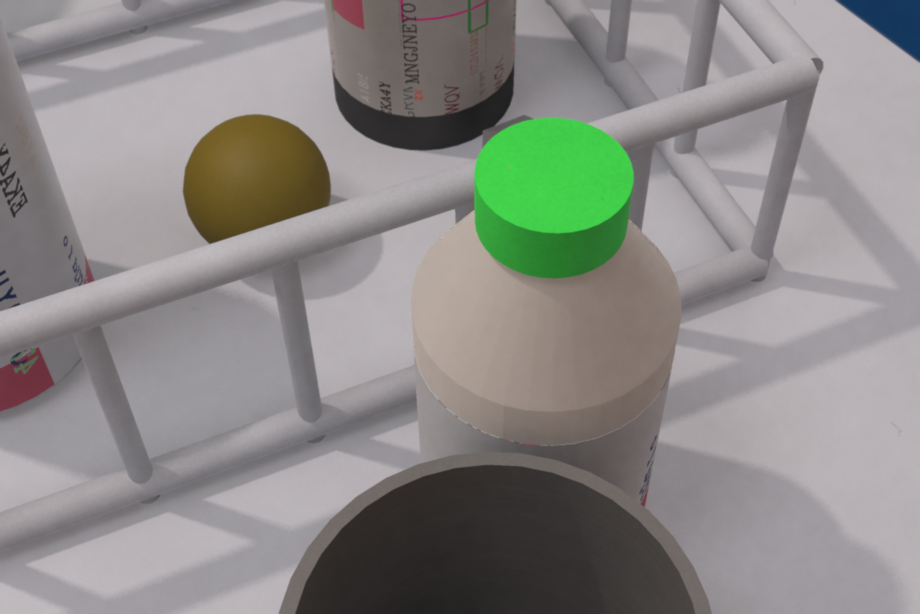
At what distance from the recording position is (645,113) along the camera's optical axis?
0.322 metres

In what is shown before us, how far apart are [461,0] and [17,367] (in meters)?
0.161

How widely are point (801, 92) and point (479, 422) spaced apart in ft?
0.413

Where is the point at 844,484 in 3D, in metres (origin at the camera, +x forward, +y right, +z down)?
(0.355, 0.102, 0.047)

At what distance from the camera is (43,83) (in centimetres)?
45.4

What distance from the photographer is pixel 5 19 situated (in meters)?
0.474

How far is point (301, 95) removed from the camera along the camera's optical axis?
44.9 cm

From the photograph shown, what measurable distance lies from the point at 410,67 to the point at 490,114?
0.127 ft

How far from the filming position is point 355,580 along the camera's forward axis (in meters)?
0.277

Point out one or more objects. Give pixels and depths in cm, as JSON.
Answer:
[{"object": "ball", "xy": [253, 177], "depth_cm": 37.2}]

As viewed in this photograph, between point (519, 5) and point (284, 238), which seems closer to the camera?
point (284, 238)

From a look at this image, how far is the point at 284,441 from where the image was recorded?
355 mm

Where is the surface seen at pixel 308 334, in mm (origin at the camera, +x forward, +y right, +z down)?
(330, -37, 7)

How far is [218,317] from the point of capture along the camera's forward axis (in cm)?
39.1

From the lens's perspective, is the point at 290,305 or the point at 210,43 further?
the point at 210,43

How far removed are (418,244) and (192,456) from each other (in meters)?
0.100

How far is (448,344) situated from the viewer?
27.1 centimetres

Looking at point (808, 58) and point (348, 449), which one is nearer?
point (808, 58)
